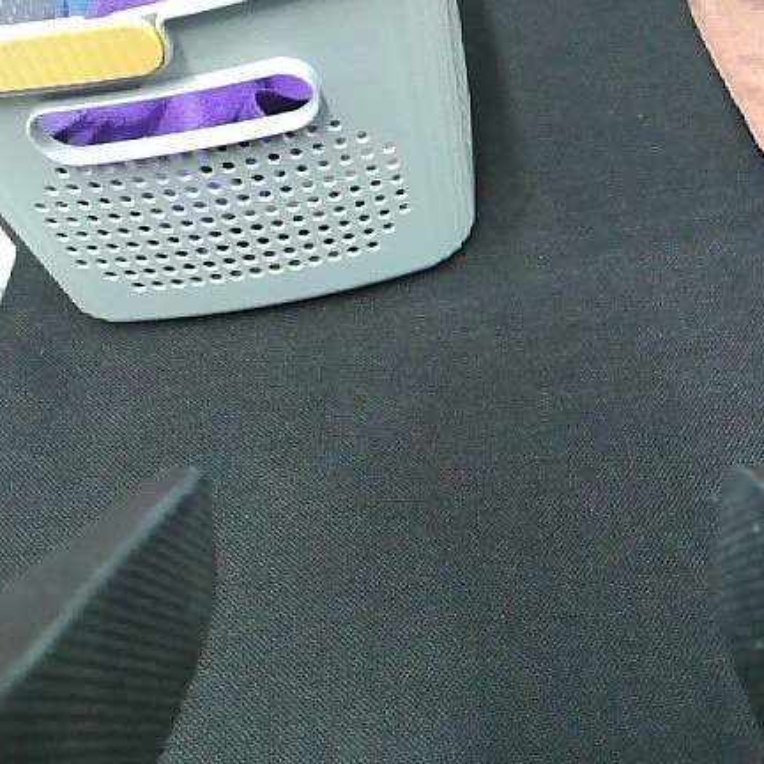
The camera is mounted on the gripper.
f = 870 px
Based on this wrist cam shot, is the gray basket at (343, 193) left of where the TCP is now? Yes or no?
Yes
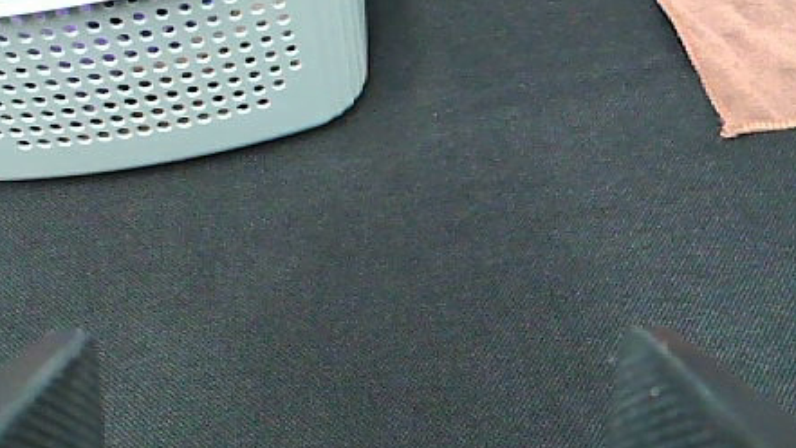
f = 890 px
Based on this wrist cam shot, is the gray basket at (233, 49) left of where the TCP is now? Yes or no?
Yes
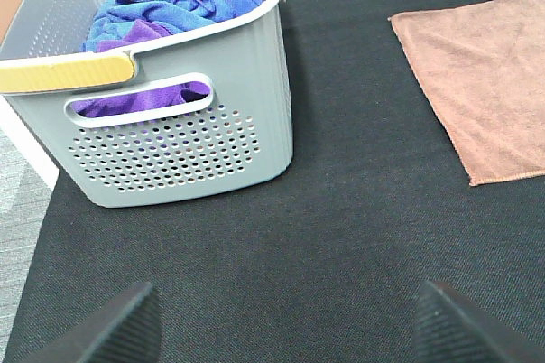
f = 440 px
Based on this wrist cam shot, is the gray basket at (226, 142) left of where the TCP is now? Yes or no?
Yes
